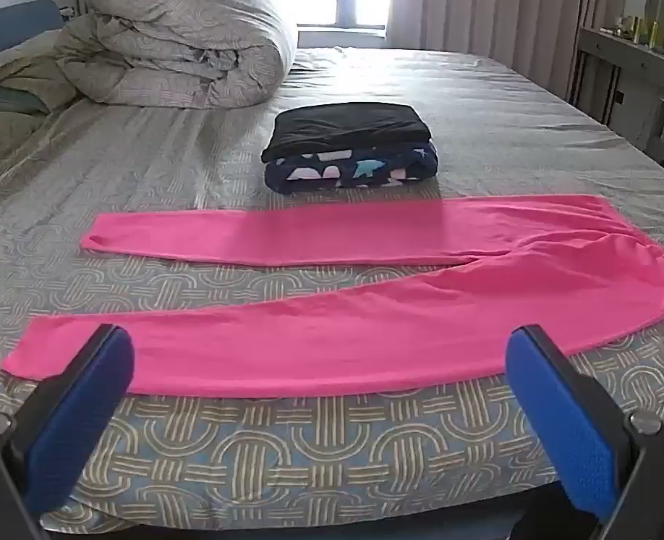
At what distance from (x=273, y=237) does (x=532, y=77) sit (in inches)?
98.10

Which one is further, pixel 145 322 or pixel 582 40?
pixel 582 40

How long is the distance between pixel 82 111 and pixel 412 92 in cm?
92.1

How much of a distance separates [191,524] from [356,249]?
382mm

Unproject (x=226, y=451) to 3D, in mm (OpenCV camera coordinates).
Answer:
(-82, 147, 330)

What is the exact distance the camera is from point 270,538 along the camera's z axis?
22.42 inches

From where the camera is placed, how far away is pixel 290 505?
32.2 centimetres

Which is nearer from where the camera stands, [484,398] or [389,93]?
[484,398]

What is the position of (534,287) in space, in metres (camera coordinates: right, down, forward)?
(0.241, 0.026, 0.494)

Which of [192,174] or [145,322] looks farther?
[192,174]

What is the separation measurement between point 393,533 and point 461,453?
0.330 m

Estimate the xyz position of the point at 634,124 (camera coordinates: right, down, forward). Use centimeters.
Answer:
(196.8, -85.0, 227.3)

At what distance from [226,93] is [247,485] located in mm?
934

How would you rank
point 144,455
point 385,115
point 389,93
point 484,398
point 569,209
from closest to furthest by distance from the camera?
1. point 144,455
2. point 484,398
3. point 569,209
4. point 385,115
5. point 389,93

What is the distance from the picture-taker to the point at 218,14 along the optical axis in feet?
3.021

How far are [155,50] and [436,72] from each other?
94.0cm

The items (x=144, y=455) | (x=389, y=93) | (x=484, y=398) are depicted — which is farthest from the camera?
(x=389, y=93)

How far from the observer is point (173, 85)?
1009mm

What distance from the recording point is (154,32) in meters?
0.948

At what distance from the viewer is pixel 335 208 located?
26.02 inches

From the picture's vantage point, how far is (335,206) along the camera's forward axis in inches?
26.19

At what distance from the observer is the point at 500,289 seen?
1.627ft

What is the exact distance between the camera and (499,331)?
0.442 m
